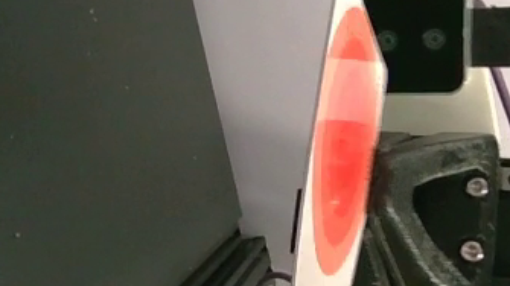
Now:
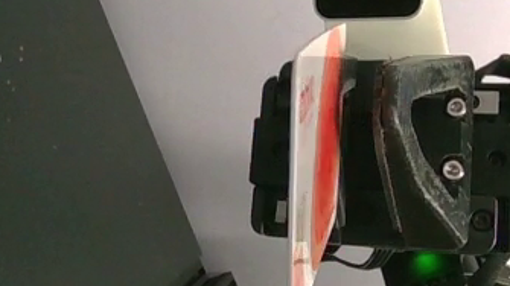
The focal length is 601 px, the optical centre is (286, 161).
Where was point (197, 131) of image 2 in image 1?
[253, 88]
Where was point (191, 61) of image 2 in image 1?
[259, 14]
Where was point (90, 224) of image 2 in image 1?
[151, 175]
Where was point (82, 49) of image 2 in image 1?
out of view
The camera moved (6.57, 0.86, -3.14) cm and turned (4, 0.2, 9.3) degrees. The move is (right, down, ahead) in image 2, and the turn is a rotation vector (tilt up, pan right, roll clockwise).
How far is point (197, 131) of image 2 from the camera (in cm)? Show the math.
Same point in image 1: (253, 88)
Lens distortion: small
Corrected for the turn = (253, 88) rotated by (-4, -0.2, -9.3) degrees = (243, 137)
Shift in x = 243 − 197 = 46 px
Pixels from centre = 243 − 286 = -43 px
Depth = (focal length × move right − pixels from centre × move ahead) / shift = (601 × 6.57 − (-43) × (-3.14)) / 46 = (3948.57 − 135.02) / 46 = 3813.55 / 46 = 82.9 cm
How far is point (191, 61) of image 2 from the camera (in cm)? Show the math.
Same point in image 1: (259, 14)
Lens distortion: small
Corrected for the turn = (259, 14) rotated by (-4, -0.2, -9.3) degrees = (238, 64)
Shift in x = 238 − 191 = 47 px
Pixels from centre = 238 − 286 = -48 px
Depth = (focal length × move right − pixels from centre × move ahead) / shift = (601 × 6.57 − (-48) × (-3.14)) / 47 = (3948.57 − 150.72) / 47 = 3797.85 / 47 = 80.8 cm
